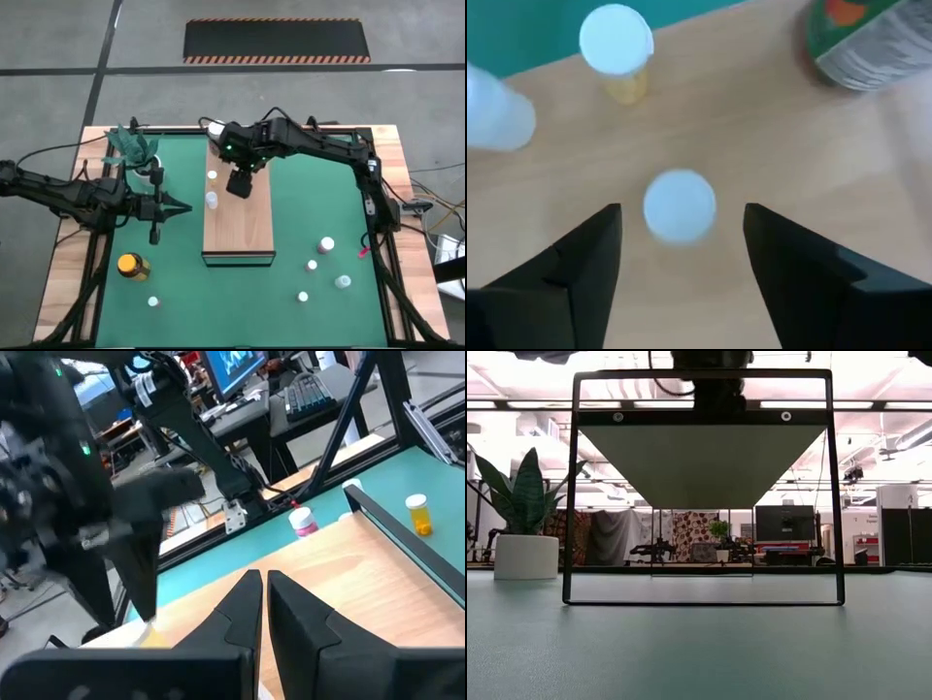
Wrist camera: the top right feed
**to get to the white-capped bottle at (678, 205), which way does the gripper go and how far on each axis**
Left by 0.4 centimetres; up by 0.3 centimetres; forward by 0.5 centimetres

